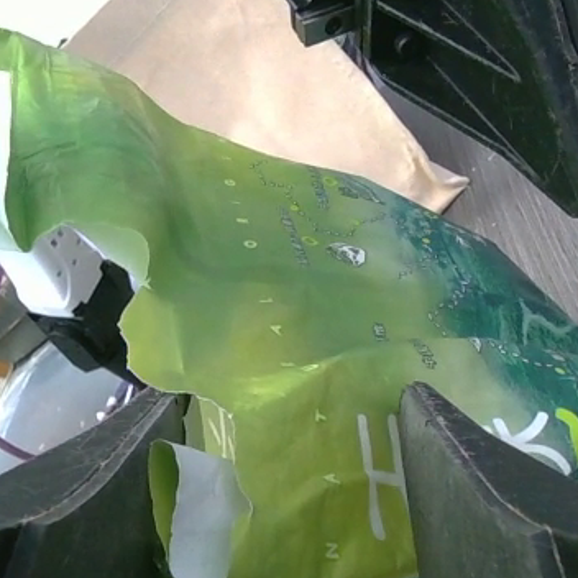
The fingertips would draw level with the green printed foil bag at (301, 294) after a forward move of 28 mm.
